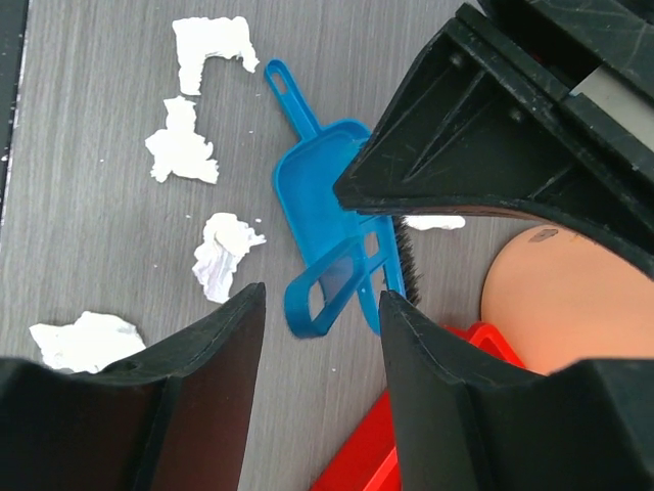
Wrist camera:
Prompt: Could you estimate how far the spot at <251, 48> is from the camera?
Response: Along the camera's viewing axis, the spot at <251, 48> is 13.8 inches out.

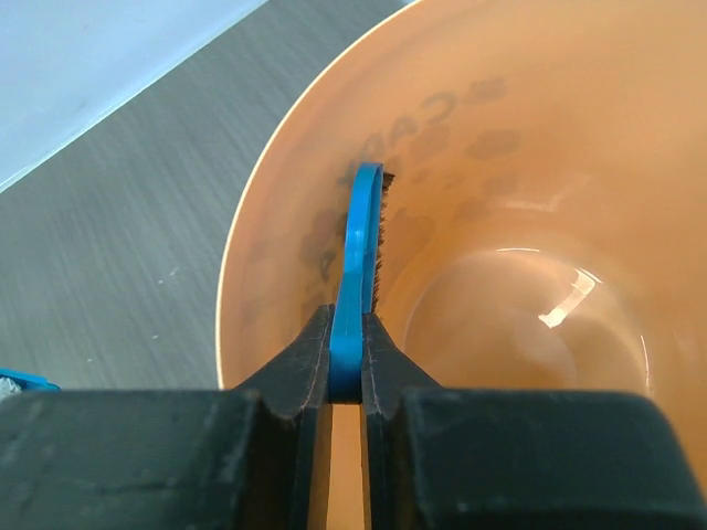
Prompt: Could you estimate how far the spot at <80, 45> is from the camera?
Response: Along the camera's viewing axis, the spot at <80, 45> is 20.0 inches out.

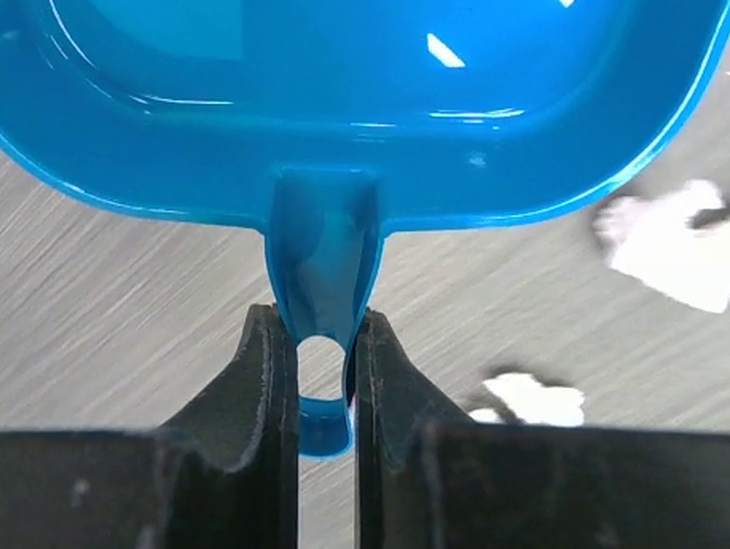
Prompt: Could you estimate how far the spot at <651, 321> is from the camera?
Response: Along the camera's viewing axis, the spot at <651, 321> is 12.4 inches out.

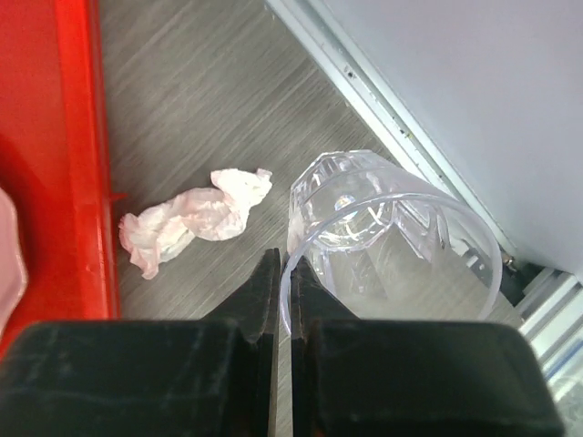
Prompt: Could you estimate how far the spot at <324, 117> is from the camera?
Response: Along the camera's viewing axis, the spot at <324, 117> is 10.6 inches out.

